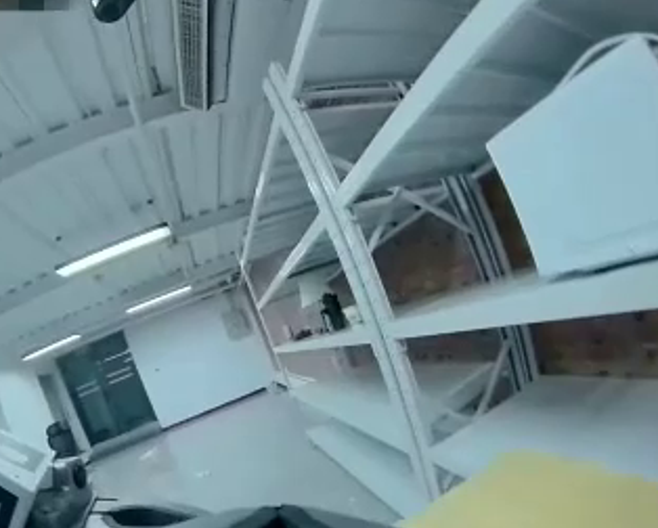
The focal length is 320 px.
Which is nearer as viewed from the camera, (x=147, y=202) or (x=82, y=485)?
(x=82, y=485)

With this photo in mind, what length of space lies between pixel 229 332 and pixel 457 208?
183.77 inches

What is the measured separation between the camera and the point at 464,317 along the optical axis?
656mm

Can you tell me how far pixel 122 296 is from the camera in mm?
4593

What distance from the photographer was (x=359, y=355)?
2794 millimetres

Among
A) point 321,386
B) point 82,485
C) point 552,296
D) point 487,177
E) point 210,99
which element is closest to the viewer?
point 82,485

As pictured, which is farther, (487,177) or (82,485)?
(487,177)

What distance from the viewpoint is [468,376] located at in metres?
1.330

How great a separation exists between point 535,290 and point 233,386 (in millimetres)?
5264

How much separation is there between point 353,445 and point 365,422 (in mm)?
886

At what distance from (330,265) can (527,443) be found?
5.041 ft

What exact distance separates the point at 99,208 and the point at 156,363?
3030mm

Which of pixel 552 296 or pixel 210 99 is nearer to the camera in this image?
pixel 552 296

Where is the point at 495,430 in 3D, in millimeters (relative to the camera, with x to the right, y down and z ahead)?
(539, 482, 852)

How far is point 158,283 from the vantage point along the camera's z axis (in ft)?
15.974

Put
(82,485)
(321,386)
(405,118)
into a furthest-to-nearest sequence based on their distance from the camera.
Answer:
(321,386), (405,118), (82,485)

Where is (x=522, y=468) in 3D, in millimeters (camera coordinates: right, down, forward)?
(373, 344, 463)

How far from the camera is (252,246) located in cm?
252.4

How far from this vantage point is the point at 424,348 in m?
1.905

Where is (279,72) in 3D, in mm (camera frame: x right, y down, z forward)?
(-153, -691, 1100)

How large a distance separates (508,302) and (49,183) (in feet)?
9.747

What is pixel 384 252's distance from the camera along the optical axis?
2050mm

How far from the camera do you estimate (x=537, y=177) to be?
18.53 inches
